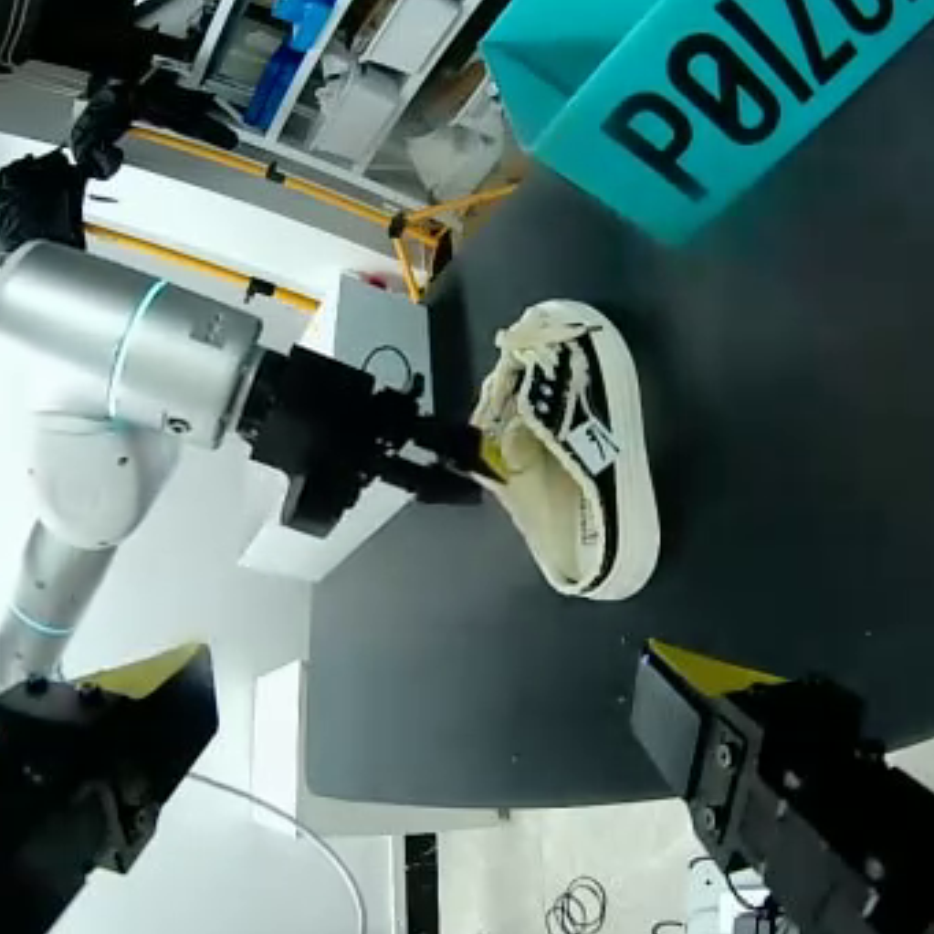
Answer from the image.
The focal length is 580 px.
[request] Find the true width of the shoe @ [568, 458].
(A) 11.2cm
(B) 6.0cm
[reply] (A) 11.2cm
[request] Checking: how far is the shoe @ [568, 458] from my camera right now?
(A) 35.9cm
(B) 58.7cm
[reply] (A) 35.9cm
